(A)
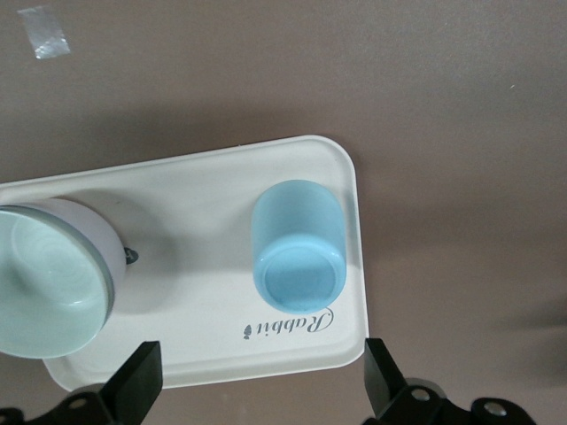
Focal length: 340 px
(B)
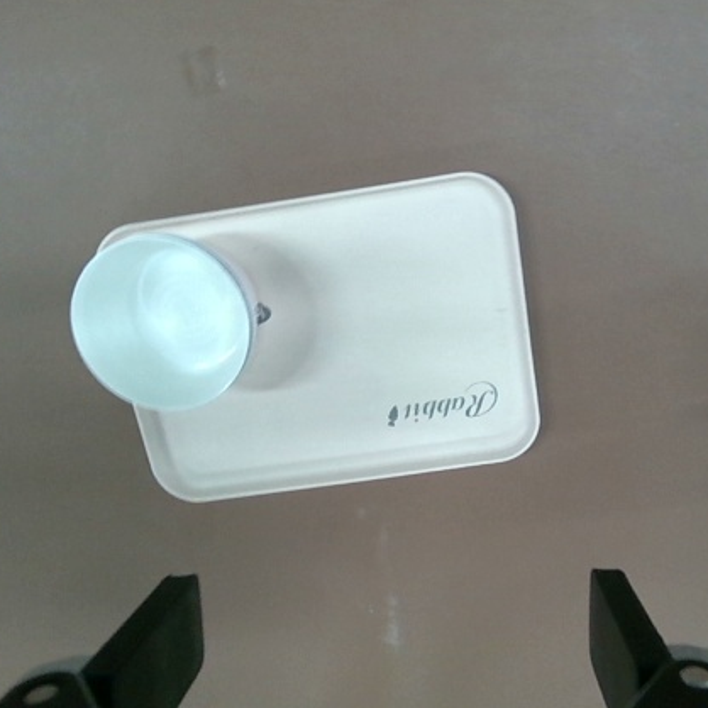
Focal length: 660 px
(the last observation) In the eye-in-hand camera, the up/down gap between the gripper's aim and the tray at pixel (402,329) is 3.8 cm up.
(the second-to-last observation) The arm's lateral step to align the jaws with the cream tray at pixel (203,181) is 5.5 cm left.
